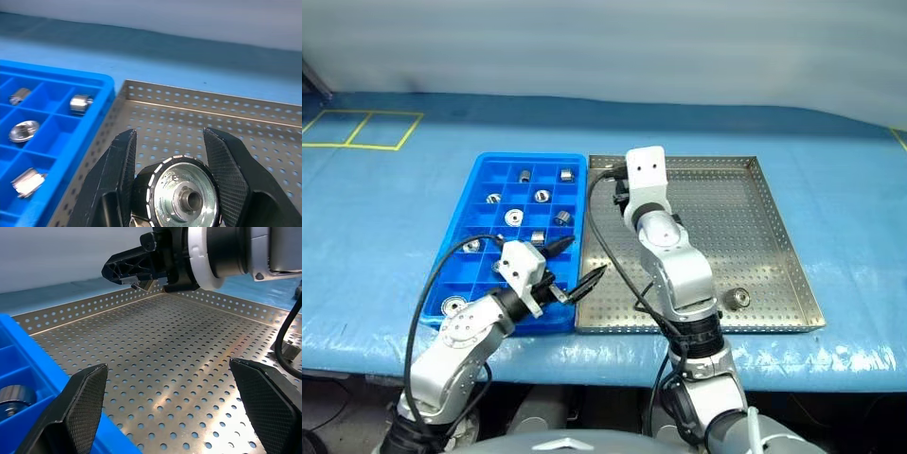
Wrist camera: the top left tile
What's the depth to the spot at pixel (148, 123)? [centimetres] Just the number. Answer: 29.5
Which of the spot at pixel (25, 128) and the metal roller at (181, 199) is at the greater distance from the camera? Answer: spot at pixel (25, 128)
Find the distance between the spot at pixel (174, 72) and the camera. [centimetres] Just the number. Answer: 38.8
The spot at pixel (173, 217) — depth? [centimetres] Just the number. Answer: 6.9
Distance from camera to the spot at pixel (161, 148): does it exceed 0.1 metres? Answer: yes
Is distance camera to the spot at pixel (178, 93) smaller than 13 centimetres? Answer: no
